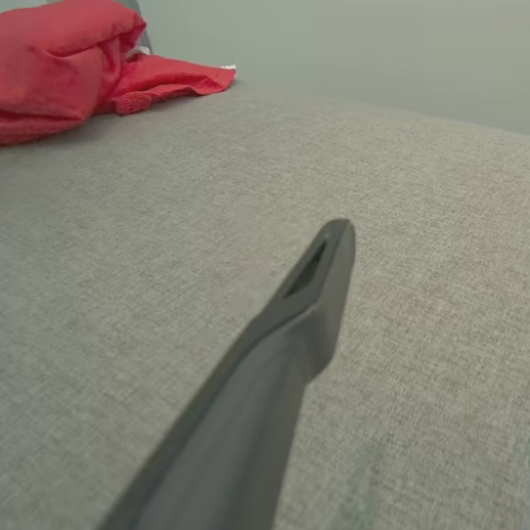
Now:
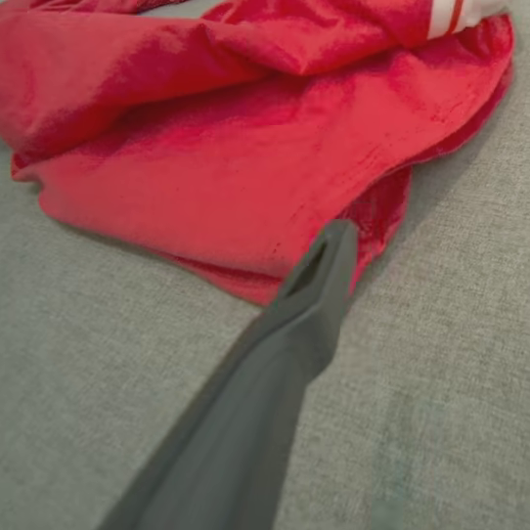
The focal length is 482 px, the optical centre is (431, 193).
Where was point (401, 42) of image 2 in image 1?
hidden
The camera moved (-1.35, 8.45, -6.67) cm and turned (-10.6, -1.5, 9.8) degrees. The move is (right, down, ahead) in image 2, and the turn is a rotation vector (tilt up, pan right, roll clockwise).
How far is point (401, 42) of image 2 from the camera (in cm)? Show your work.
Match in image 1: hidden, so can't triangulate
Depth ≈ 23.0 cm
